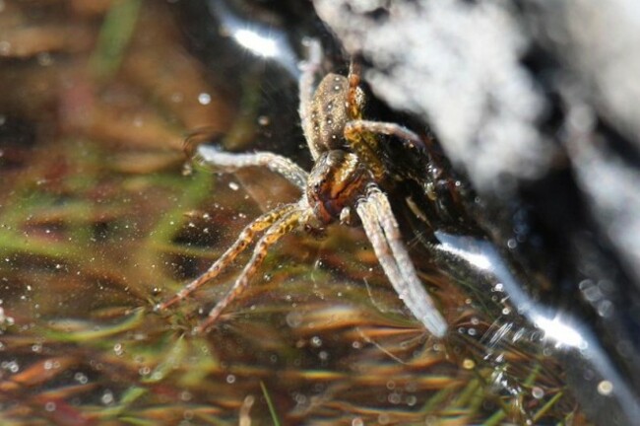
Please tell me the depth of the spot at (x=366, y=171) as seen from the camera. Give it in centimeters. Somewhere near 15.4cm.
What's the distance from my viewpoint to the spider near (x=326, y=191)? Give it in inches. It's roughly 5.9in from the lens.
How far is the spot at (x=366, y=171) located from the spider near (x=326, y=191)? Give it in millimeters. About 7mm.
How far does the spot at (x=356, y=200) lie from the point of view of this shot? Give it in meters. It's about 0.152m away.
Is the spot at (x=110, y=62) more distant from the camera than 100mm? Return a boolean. True
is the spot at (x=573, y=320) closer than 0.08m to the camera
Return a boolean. False
